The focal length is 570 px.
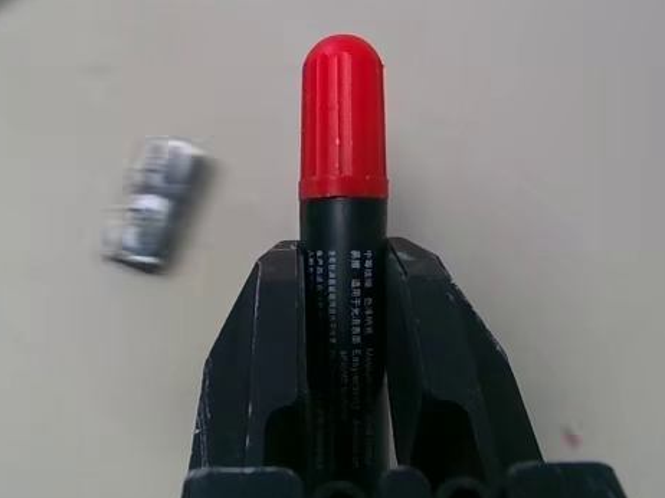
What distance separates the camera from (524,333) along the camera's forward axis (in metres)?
0.212

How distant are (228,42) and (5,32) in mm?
75

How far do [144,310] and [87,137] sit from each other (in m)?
0.061

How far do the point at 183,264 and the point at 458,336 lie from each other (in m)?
0.120

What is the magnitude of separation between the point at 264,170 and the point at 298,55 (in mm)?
45

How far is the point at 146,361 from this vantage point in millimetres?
183

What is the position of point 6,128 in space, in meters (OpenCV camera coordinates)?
(-0.108, -0.040, 0.179)

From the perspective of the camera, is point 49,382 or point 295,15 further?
point 295,15

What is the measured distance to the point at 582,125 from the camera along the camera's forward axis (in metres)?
0.224

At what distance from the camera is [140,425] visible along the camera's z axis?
0.593 feet

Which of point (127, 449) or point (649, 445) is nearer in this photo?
point (127, 449)

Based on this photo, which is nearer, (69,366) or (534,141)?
(69,366)

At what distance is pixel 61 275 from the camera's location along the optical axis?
17.9 cm

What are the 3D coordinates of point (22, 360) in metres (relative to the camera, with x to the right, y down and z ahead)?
(-0.098, 0.035, 0.174)

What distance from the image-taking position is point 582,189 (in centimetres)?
22.2

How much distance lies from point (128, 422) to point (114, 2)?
0.143m

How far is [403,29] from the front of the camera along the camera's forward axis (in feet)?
0.695

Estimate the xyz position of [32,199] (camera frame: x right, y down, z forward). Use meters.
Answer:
(-0.099, -0.016, 0.179)

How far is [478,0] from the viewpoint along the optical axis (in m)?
0.219

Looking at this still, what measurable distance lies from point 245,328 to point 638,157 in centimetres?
19.7

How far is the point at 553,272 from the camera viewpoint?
0.217m
